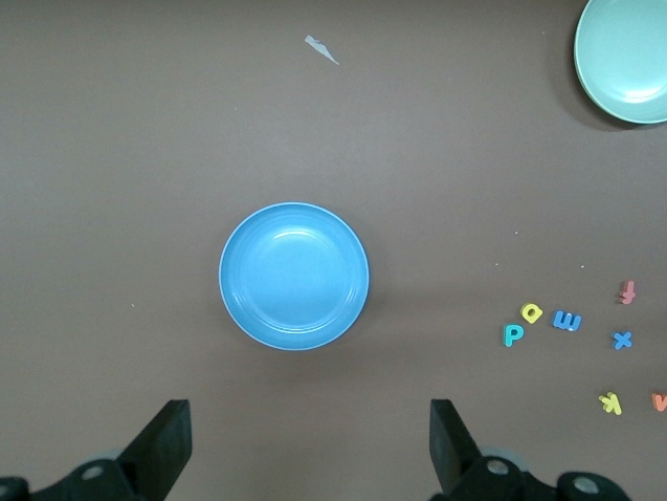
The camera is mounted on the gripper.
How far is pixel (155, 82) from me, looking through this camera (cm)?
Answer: I'd estimate 53.5 cm.
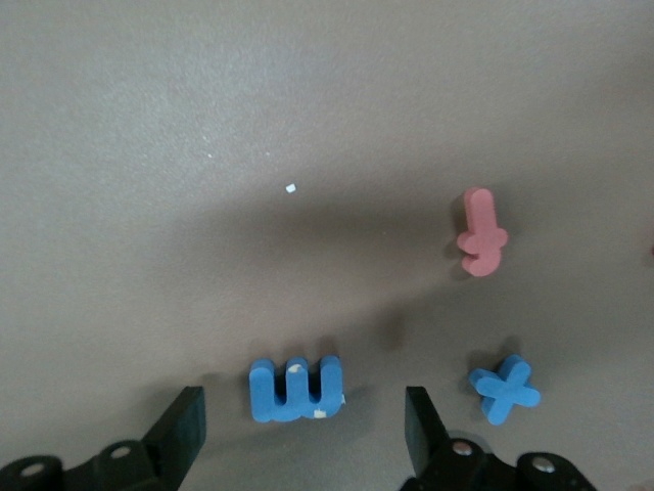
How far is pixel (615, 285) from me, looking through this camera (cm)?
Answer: I'd estimate 16.5 cm.
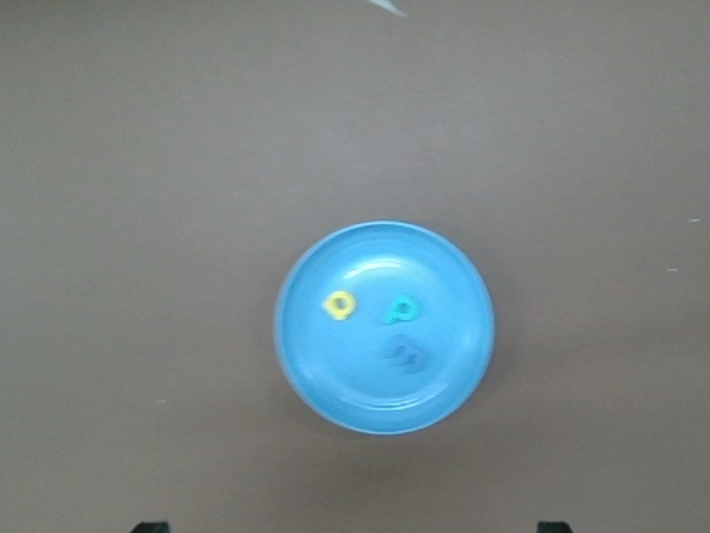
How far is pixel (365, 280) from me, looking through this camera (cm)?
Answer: I'd estimate 58.2 cm.
